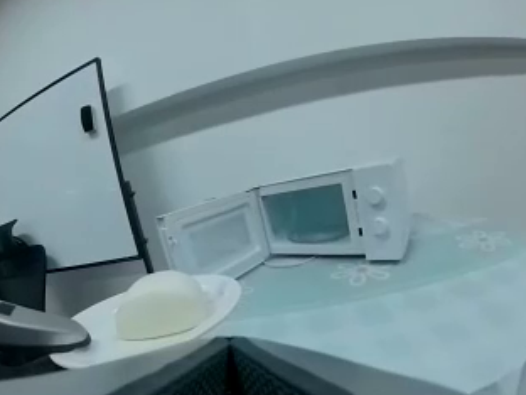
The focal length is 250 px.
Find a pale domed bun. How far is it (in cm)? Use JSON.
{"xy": [162, 304], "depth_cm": 19.8}
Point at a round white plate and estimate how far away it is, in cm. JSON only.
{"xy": [107, 346], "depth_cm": 18.2}
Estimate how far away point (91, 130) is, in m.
1.004
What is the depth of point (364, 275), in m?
0.576
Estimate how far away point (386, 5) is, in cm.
83.2
